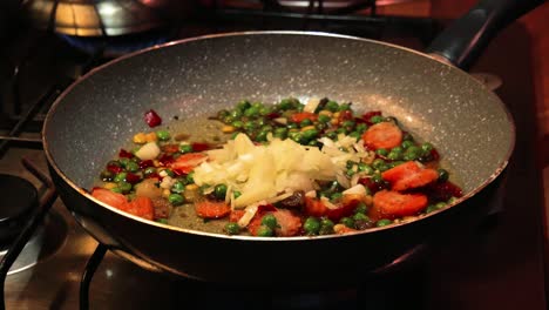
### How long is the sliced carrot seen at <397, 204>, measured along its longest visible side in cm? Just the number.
3.5

